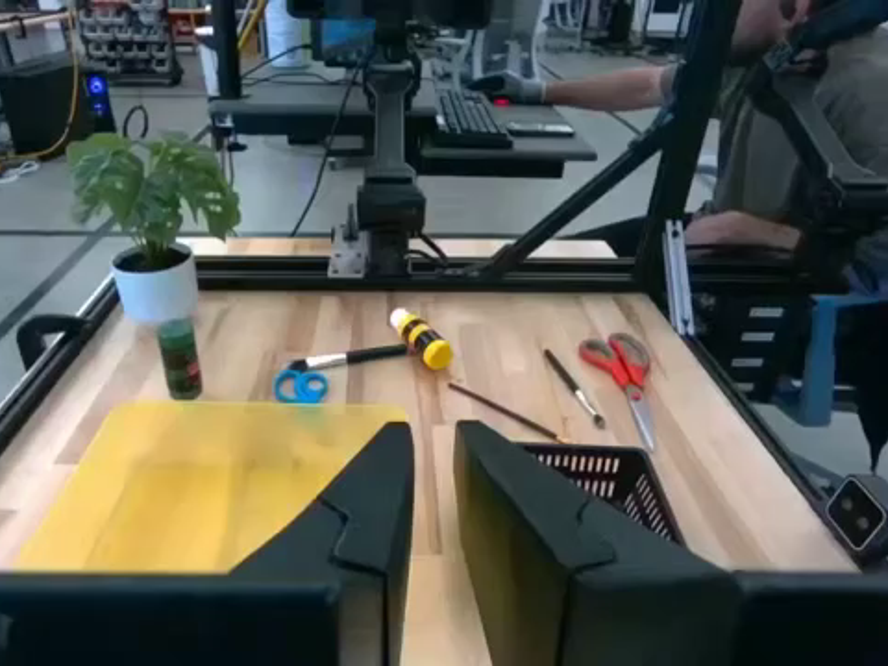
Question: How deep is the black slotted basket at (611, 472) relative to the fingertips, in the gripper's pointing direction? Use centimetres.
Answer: Approx. 33.3cm.

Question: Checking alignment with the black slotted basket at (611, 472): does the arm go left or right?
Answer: From what I can see, right.

